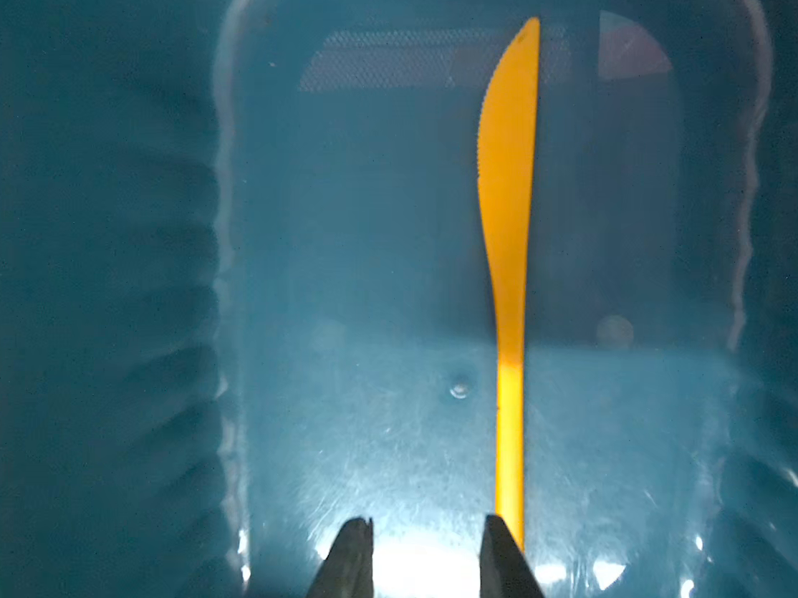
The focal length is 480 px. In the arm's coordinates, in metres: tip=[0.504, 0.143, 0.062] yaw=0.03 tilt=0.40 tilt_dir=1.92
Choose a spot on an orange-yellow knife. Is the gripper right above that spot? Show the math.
Orange-yellow knife: at (511, 94)
Going straight down, the gripper lands at: (440, 455)
Offset right in the picture ≈ 0.019 m
Offset up in the picture ≈ 0.090 m
Picture right, in the arm's axes = (cos(yaw), sin(yaw)) = (cos(0.03), sin(0.03)) = (1.000, 0.030)
Picture up, in the arm's axes = (-sin(yaw), cos(yaw)) = (-0.030, 1.000)
Move = offset right * picture right + offset up * picture up = 0.019 * (1.000, 0.030) + 0.090 * (-0.030, 1.000) = (0.016, 0.091) m
Target = tip + move = (0.504, 0.143) + (0.016, 0.091) = (0.520, 0.234) m
Distance to move = sqrt(0.016^2 + 0.091^2) = 0.092 m
Lined up (within 0.02 m)? 0.092 >= 0.02, so no
